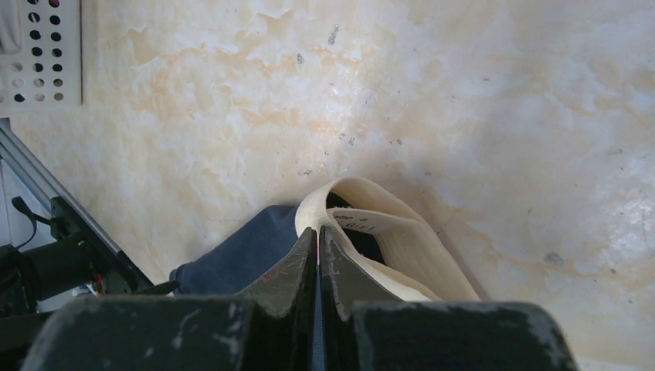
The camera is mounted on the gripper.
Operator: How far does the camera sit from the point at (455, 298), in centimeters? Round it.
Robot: about 17 cm
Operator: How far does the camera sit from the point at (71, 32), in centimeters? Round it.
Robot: about 32 cm
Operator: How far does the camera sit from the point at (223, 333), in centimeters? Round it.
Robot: about 3 cm
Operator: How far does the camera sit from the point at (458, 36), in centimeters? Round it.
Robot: about 15 cm
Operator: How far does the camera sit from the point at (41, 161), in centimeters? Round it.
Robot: about 47 cm
